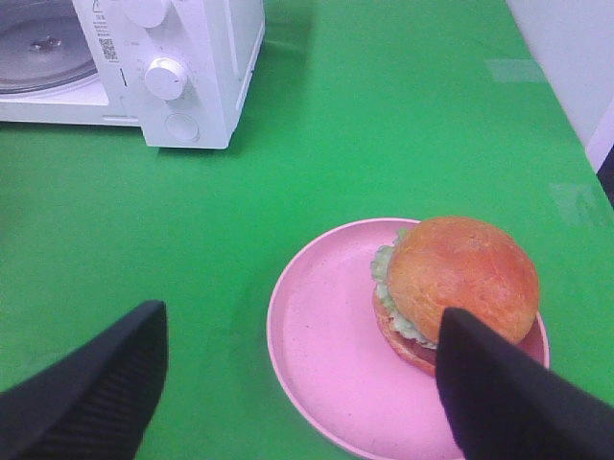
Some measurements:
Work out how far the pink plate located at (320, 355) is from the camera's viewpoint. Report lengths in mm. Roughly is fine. 377
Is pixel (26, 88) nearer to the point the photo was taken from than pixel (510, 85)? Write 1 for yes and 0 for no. 1
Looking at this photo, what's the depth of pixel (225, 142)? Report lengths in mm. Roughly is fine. 522
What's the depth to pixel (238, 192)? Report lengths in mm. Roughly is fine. 506
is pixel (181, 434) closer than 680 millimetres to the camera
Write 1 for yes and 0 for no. 1
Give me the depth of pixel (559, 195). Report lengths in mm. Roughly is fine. 492
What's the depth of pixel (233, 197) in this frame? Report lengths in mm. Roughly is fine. 501
